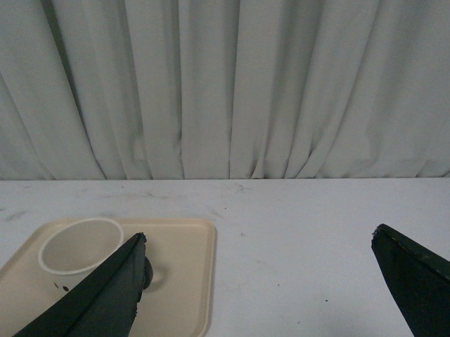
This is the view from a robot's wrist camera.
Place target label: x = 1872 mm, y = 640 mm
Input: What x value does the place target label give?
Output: 1872 mm
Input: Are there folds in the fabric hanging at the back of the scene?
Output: Yes, the hanging fabric has vertical folds.
Input: What's the sideways correction so the jaws line up with the mug at [74, 248] in mm? Reply in plain English.
Output: The TCP must translate sideways to align with the mug at [74, 248], by 216mm to the left.
Input: Required end-effector translation to the point at [186, 281] in mm? Reply in plain English.
Output: To touch the point at [186, 281], the robot must shift its gripper 62mm to the left, 257mm down and 183mm forward.
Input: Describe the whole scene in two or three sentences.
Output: A white cup lies tipped over on a beige, rounded-corner tray on a pale, marble-like surface. Light grey curtains hang across the background. Dark gripper fingers reach in from the lower left and right edges.
Input: Compute the depth of the mug at [74, 248] in camera coordinates. Measure in mm. Reply in plain English.
Output: The depth of the mug at [74, 248] is 381mm.
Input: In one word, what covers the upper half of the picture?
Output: Curtain
